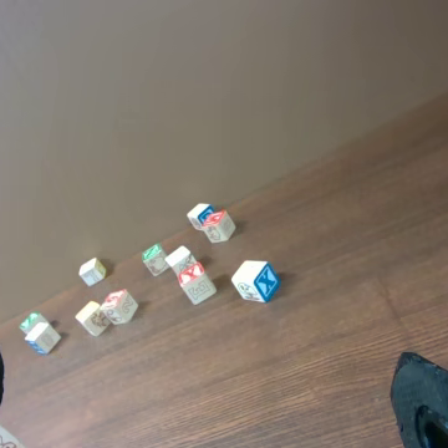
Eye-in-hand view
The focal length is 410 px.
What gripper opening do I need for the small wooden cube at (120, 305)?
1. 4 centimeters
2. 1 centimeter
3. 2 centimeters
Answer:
1
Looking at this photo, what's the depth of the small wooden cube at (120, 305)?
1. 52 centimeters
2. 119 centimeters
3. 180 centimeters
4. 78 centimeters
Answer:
1
